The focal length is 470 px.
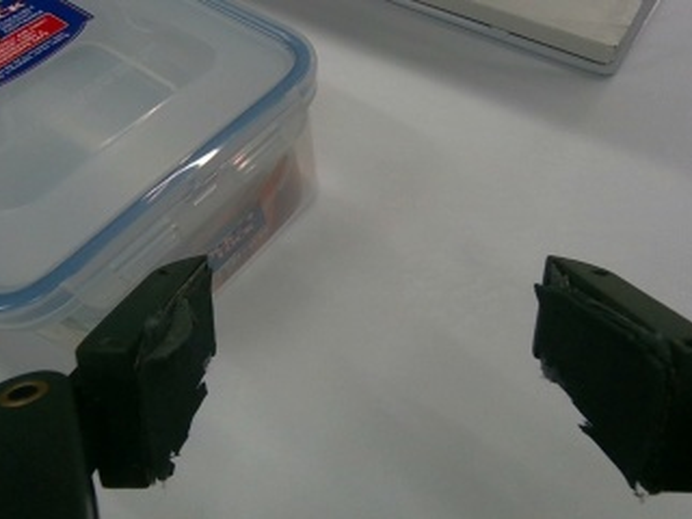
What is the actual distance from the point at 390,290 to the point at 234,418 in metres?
0.073

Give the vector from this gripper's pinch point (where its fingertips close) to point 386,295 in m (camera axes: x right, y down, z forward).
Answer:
(0.009, 0.007, 0.068)

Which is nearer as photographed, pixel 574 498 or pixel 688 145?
pixel 574 498

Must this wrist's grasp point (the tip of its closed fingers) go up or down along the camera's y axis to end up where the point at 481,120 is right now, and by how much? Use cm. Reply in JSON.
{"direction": "up", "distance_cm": 7.2}

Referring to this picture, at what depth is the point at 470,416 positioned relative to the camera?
6.19 inches

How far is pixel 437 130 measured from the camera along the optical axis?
21.9cm

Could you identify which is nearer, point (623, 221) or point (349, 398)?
point (349, 398)

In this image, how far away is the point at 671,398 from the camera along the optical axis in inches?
2.63

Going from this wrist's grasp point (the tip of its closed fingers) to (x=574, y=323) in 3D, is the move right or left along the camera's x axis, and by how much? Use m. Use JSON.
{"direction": "right", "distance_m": 0.035}

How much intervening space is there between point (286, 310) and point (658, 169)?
16.7 centimetres

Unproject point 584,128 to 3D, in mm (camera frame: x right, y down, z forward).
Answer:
(108, -59, 215)

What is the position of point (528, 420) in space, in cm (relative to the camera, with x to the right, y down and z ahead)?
(6.0, 5.3, 15.6)

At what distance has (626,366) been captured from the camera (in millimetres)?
74

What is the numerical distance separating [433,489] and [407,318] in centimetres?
5.7

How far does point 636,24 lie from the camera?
230 millimetres

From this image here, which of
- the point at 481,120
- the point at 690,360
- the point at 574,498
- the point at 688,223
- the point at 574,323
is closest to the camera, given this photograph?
the point at 690,360

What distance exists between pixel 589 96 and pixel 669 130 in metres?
0.037

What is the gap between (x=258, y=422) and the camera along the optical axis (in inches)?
6.28

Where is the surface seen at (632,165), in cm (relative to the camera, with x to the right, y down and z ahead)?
(12.3, -4.0, 20.3)

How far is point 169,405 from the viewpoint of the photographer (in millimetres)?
73

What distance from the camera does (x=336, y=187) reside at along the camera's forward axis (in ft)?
0.679

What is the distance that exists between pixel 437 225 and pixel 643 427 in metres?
0.129

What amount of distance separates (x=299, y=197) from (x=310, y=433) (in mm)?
97

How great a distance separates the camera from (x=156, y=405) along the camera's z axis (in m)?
0.069

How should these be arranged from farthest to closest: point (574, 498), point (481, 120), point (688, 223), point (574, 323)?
point (481, 120) > point (688, 223) > point (574, 498) > point (574, 323)

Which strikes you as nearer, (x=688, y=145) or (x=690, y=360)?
(x=690, y=360)

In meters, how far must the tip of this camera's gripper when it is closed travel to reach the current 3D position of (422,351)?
0.066
